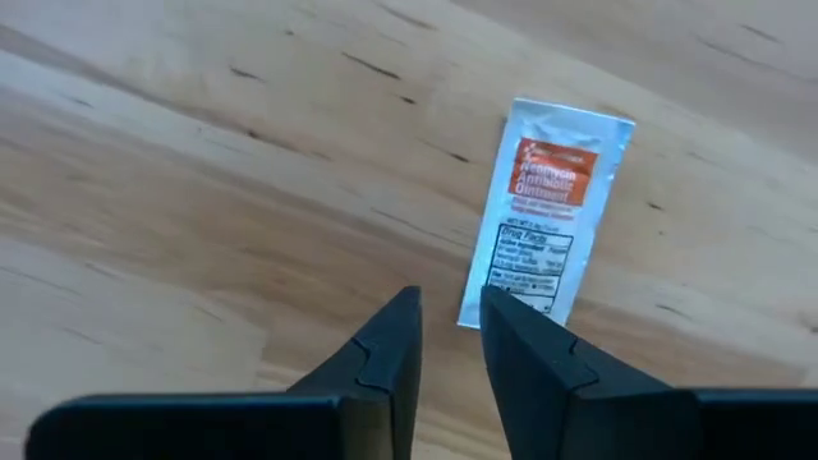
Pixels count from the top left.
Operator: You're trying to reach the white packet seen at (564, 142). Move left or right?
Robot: Right
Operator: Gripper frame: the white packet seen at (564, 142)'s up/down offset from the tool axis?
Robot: Up 3.9 cm
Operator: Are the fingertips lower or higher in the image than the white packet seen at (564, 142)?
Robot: Lower
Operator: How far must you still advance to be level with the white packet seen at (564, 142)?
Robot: Around 1.4 cm
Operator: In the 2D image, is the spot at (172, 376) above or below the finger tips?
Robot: Below
